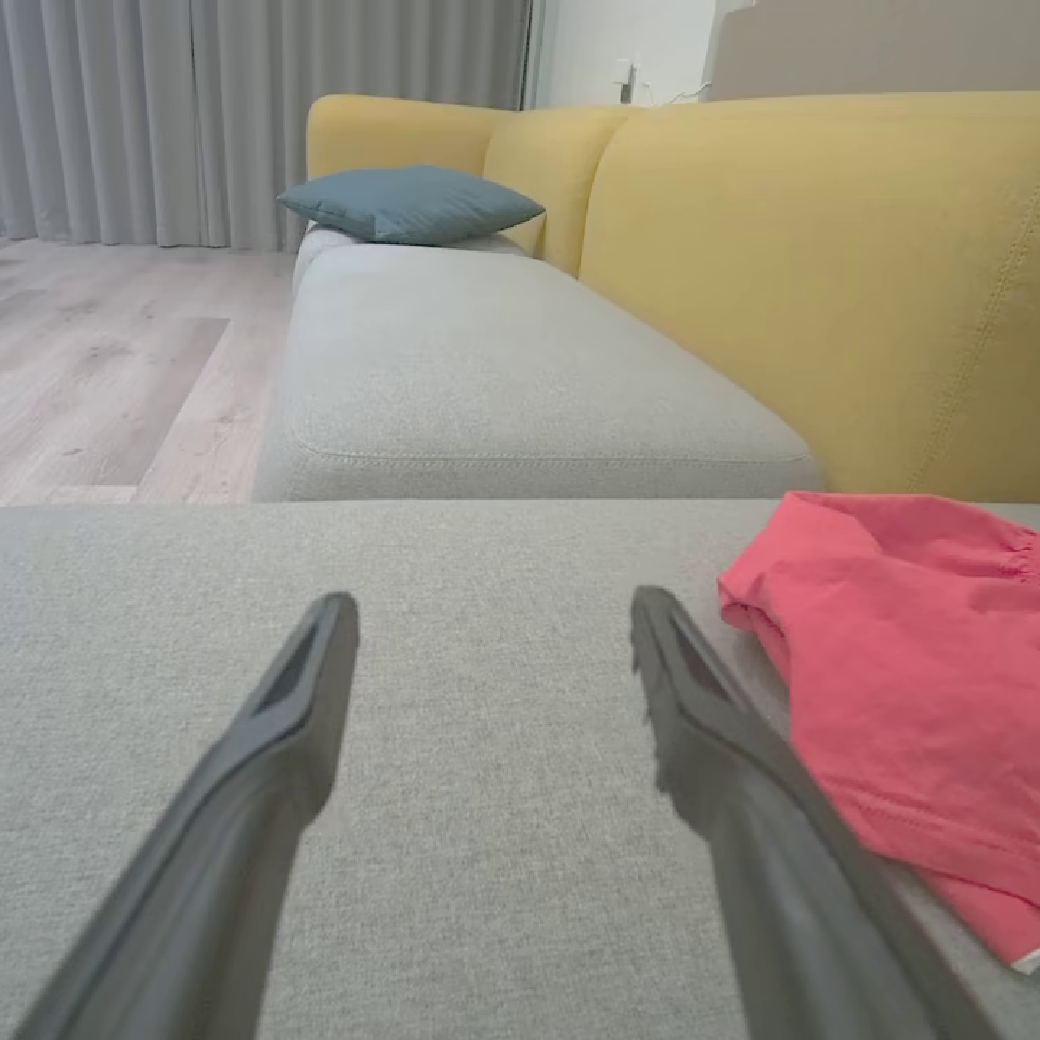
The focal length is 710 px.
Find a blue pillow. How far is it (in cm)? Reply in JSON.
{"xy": [415, 204], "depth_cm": 156.8}
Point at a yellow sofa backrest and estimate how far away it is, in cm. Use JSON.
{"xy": [948, 265], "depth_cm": 61.6}
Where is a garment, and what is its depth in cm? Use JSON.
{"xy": [1000, 734], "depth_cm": 21.9}
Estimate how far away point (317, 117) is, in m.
2.522
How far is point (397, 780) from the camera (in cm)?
24.7
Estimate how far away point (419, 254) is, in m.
1.393
